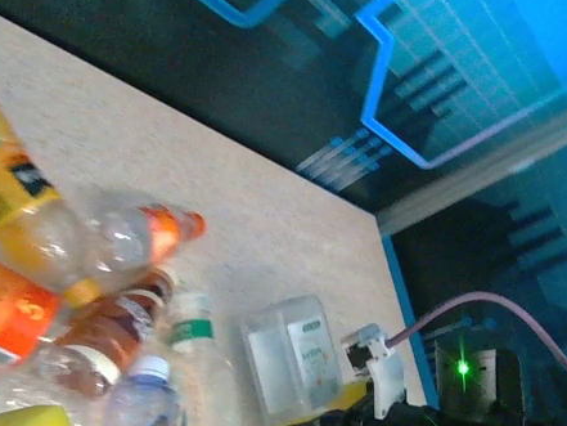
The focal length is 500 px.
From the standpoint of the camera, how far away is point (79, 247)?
418 millimetres

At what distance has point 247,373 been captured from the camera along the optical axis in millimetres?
550

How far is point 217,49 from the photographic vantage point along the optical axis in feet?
2.048

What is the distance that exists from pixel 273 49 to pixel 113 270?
34.7cm

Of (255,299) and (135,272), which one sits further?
(255,299)

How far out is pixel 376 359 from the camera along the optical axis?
428 millimetres

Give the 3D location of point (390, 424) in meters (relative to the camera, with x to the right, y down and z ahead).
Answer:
(0.093, 0.184, 0.419)

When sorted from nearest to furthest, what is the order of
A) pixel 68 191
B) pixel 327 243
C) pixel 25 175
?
pixel 25 175 → pixel 68 191 → pixel 327 243

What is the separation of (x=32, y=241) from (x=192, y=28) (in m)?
0.323

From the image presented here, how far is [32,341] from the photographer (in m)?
0.341

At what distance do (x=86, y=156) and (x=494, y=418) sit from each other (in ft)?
1.494

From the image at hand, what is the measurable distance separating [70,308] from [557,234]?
76.3 cm

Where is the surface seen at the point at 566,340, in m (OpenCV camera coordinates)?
(0.453, 0.203, 0.761)

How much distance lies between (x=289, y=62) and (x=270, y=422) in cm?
43.9

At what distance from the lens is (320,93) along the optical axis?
2.352ft

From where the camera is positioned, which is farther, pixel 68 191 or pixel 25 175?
pixel 68 191

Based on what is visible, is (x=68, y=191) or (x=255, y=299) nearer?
(x=68, y=191)

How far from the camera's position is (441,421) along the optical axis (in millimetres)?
395

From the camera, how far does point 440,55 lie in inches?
27.31

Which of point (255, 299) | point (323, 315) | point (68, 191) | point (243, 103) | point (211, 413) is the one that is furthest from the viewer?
point (243, 103)

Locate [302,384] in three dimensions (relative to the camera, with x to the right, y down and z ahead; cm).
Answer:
(1.9, 16.9, 48.2)

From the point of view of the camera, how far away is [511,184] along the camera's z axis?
0.897 metres

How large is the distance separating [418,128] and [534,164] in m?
0.241
